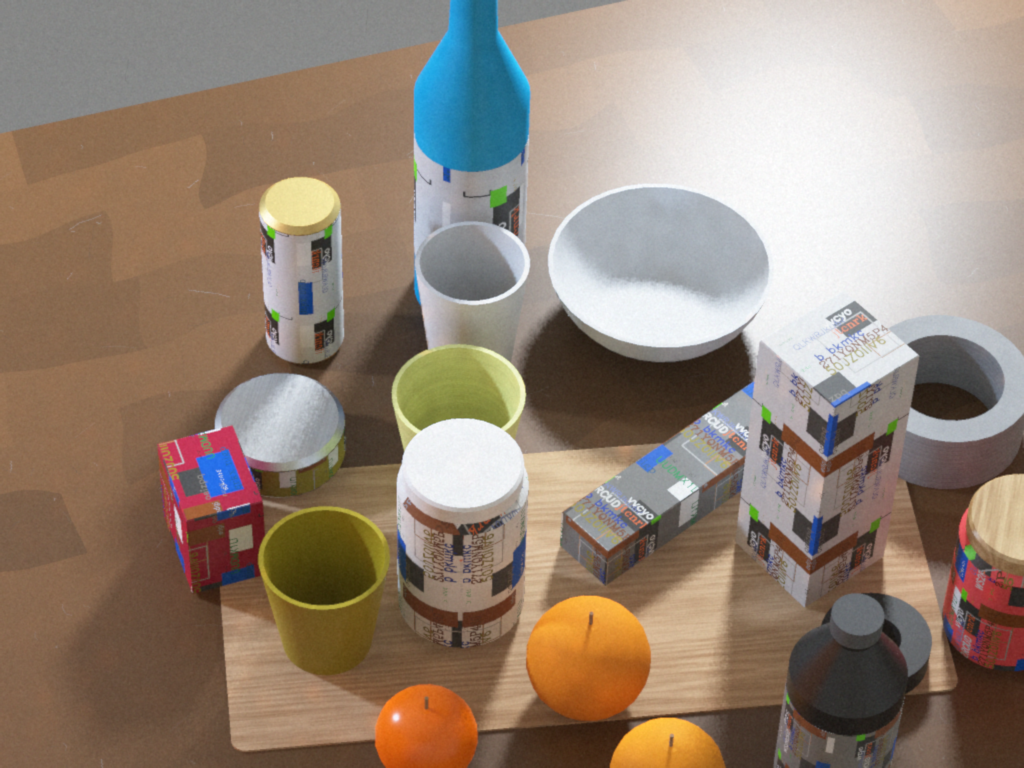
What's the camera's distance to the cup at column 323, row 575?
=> 1.98 m
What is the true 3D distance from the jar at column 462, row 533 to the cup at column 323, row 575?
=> 0.13 m
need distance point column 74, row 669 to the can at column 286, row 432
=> 0.21 m
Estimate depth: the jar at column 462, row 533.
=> 1.89 m
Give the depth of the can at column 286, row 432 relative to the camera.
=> 2.05 m
